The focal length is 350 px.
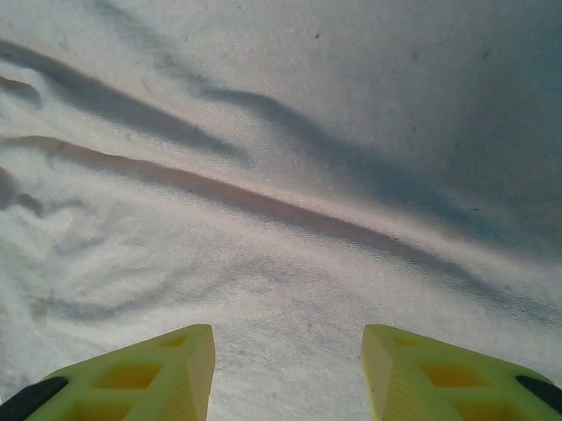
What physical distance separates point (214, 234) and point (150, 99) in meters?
0.088

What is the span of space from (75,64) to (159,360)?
0.759 feet

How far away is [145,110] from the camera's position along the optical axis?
0.200 metres

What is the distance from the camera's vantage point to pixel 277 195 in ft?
0.539

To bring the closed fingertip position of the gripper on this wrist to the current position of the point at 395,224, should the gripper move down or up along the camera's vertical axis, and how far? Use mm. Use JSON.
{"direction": "up", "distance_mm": 30}

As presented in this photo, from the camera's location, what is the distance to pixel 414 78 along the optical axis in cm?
13.4

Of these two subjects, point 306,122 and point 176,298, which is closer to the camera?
point 306,122

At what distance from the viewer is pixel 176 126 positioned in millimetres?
190

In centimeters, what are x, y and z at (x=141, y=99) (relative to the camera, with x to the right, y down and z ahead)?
(-8.2, -6.7, 20.1)

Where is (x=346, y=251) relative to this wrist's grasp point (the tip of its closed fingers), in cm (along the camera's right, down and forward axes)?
(2.7, -1.8, 5.8)

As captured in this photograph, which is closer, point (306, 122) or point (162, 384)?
point (162, 384)

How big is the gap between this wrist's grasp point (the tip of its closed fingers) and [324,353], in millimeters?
73

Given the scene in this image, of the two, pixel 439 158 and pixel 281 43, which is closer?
pixel 439 158

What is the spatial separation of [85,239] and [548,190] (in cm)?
25.4

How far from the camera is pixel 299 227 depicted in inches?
6.30

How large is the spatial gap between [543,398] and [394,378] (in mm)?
24

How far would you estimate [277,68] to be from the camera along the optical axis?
0.525ft

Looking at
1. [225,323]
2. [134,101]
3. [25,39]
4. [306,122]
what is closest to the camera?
[306,122]

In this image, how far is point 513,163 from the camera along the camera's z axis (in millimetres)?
121

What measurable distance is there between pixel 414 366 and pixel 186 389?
0.047 m

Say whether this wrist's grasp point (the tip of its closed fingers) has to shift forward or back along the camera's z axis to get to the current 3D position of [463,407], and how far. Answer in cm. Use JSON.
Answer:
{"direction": "back", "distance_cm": 3.5}

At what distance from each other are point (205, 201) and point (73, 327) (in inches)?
5.91

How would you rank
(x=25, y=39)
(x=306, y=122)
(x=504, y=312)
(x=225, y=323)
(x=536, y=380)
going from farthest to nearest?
(x=25, y=39) > (x=225, y=323) > (x=306, y=122) > (x=504, y=312) > (x=536, y=380)

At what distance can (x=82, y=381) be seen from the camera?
0.062 m

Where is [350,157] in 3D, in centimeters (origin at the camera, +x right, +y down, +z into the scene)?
(2.9, -2.4, 14.7)

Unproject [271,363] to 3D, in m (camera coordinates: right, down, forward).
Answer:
(-0.005, 0.074, 0.170)

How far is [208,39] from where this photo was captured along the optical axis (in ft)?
0.579
